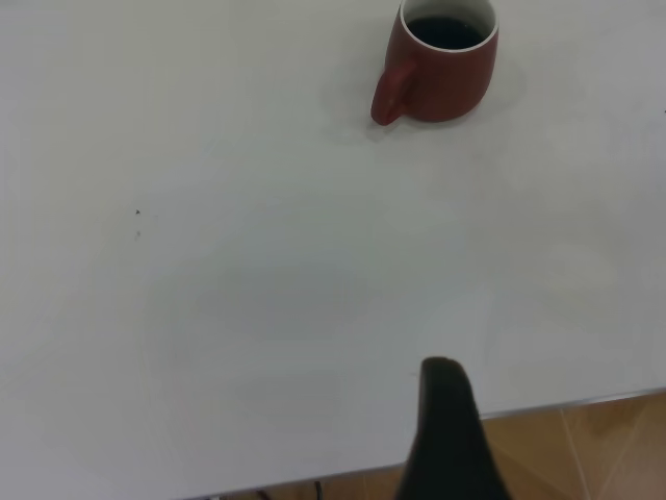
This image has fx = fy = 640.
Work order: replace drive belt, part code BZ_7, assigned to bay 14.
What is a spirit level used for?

It is used to check whether a surface is perfectly horizontal or vertical.

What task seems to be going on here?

It looks like the gripper may be about to reach for something on the table, though it isn't holding anything that can be seen.

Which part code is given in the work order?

BZ_7

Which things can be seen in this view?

A mug, a white table, a brown floor and a dark shape that is probably part of the gripper.

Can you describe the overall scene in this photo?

The camera looks down at a mostly bare, pale tabletop with a dark red mug near the top edge of the view. A dark, blurry shape, probably part of the gripper, pokes in from the bottom, and a brown floor shows beyond the table's edge.

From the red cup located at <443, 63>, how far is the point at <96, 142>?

~12.0 inches

